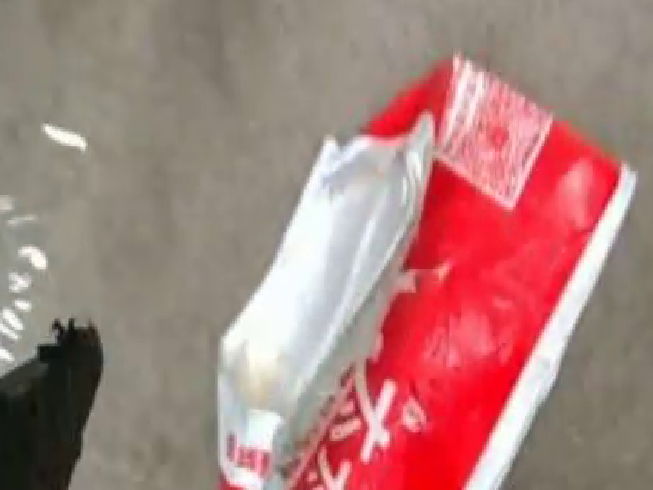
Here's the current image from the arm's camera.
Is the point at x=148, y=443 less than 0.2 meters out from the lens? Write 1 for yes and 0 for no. 0
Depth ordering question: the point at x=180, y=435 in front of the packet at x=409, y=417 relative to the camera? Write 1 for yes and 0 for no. 0
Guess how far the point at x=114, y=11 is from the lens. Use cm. 29.1
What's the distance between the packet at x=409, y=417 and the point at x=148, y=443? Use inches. 3.9
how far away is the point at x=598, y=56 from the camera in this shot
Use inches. 10.1
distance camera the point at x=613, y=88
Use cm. 25.3
